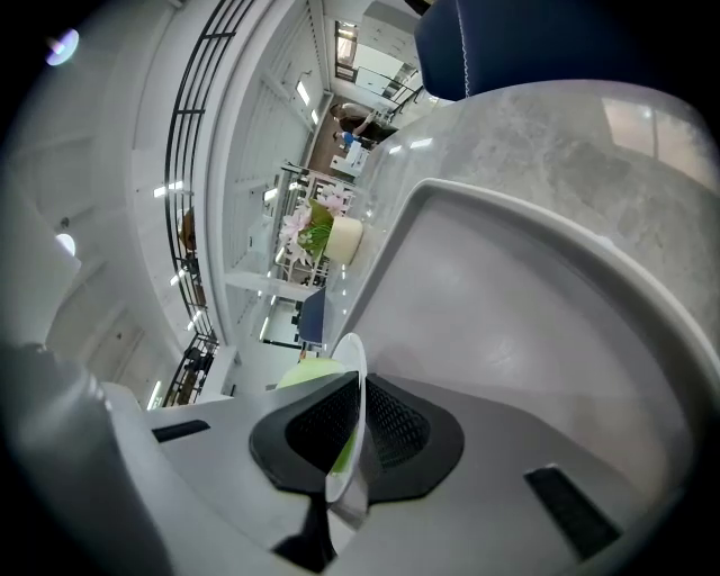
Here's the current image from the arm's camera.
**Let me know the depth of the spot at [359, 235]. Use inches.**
That's 15.7 inches.

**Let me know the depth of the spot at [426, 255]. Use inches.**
That's 6.1 inches.

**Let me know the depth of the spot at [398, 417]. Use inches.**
That's 2.8 inches.

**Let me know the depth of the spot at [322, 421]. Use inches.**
That's 2.8 inches.

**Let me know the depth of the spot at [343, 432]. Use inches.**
That's 3.4 inches.

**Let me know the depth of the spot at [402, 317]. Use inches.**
That's 6.6 inches.

